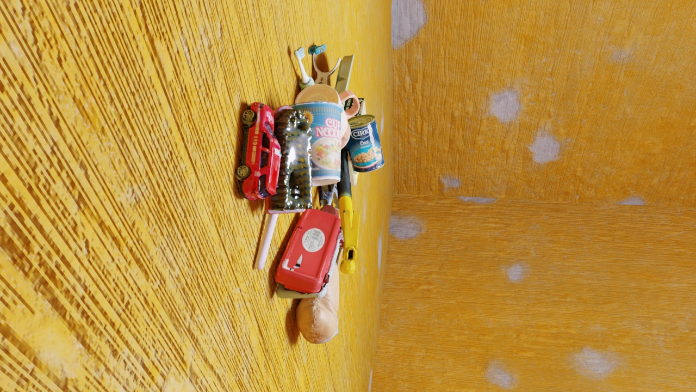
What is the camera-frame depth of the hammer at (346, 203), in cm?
102.2
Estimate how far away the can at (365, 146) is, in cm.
110.2
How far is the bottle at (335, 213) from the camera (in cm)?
112.6
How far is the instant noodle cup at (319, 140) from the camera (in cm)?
73.6
